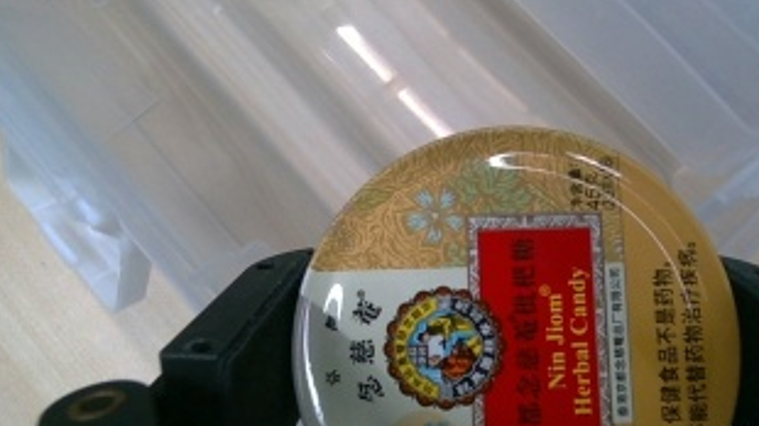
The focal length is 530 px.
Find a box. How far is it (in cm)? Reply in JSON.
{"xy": [206, 82], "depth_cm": 26.0}
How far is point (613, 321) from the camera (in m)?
0.072
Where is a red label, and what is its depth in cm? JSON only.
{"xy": [544, 419], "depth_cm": 7.1}
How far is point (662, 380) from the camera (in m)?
0.072
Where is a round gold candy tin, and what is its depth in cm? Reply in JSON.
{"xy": [515, 343], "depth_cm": 7.2}
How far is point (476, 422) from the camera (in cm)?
7.1
